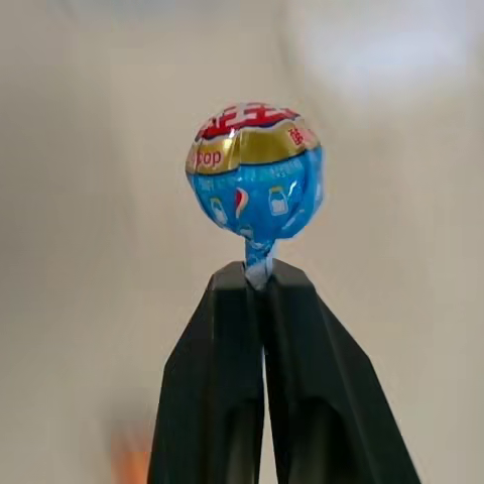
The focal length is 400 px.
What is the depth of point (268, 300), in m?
0.078
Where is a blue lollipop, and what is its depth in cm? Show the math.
Position in the image: (254, 171)
Edges: (218, 114), (299, 231)
Size in the image = √((299 - 218)² + (231 - 114)²) = 142 px
Actual size ≈ 3.1 cm
Depth = focal length · actual size / size in the image = 400 · 3.1 / 142 = 8.7 cm
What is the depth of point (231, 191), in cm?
8.1
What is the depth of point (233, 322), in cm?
7.1
